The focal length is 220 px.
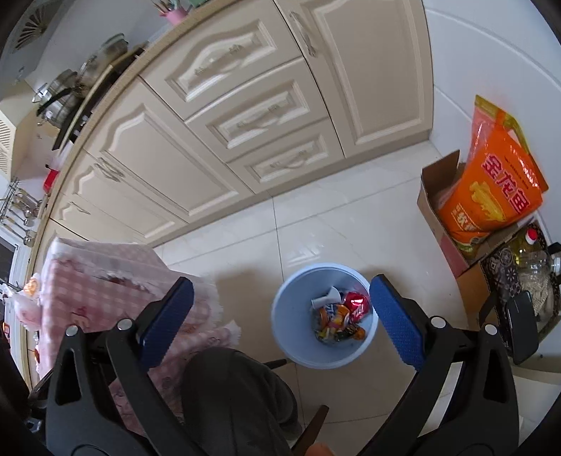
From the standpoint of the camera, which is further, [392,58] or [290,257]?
[290,257]

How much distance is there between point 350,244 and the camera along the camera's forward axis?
0.753m

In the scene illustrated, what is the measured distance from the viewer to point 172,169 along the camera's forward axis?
0.725 metres

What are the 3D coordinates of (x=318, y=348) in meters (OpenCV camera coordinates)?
(0.103, 0.336, 0.535)

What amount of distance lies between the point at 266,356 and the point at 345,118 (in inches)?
34.55

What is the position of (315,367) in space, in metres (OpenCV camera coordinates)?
(0.074, 0.297, 0.390)

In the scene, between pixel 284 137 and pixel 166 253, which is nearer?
pixel 284 137

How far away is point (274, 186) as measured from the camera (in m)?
0.907

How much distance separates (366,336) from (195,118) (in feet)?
2.714

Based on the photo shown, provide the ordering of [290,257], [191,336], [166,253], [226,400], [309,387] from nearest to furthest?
[226,400] → [191,336] → [309,387] → [290,257] → [166,253]

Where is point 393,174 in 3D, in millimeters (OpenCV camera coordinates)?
(453, -208, 773)

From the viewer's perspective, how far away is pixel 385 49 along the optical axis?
0.403 metres

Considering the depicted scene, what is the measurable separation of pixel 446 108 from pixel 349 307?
73.4 centimetres

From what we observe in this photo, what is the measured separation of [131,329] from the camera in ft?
0.211

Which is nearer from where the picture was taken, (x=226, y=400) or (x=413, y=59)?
(x=226, y=400)

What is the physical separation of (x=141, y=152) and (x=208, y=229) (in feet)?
1.807

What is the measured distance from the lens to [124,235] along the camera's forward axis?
3.526 ft

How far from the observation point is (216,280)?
0.943 metres

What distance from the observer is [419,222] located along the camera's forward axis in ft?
2.173

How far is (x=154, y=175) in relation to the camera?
28.85 inches

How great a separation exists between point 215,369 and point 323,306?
1.475ft

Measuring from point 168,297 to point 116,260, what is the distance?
316 millimetres

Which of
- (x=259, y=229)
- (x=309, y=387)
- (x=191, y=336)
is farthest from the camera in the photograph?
(x=259, y=229)
